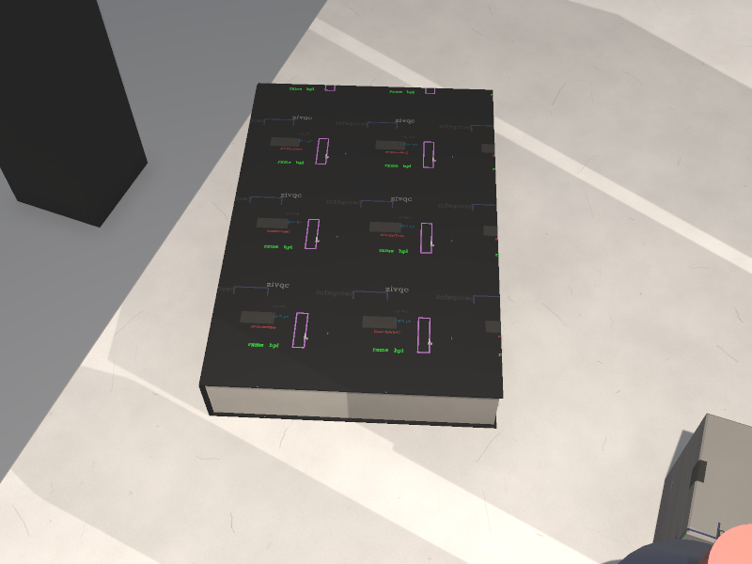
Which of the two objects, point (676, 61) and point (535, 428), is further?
point (676, 61)

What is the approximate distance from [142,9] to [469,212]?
1.601m

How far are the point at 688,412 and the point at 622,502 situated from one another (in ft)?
0.228

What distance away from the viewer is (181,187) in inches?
63.96

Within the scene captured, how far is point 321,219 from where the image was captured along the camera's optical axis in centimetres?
53.3

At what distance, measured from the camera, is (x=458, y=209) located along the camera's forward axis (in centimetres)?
53.7

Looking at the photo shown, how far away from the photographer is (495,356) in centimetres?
47.6

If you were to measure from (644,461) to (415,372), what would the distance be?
0.134m

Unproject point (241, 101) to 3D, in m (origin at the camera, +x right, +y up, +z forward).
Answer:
(-0.268, 0.357, 1.756)

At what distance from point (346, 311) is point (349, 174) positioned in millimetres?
103

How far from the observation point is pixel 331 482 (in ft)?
1.552

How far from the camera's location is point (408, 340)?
48.3cm

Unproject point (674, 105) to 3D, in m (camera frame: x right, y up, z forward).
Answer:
(0.215, 0.127, 0.639)

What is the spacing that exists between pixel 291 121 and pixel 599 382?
0.256 meters

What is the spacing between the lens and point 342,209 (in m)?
0.538

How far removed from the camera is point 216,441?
0.488m

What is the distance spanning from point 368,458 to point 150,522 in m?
0.119

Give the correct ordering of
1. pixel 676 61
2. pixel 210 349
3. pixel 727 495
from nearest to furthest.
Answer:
pixel 727 495 → pixel 210 349 → pixel 676 61

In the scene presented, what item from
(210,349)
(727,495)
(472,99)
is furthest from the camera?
(472,99)

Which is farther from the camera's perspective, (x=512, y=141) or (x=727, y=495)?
(x=512, y=141)

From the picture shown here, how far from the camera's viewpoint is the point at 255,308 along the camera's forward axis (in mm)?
496

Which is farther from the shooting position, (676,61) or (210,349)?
(676,61)

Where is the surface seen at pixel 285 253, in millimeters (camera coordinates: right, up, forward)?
(-53, 17, 519)
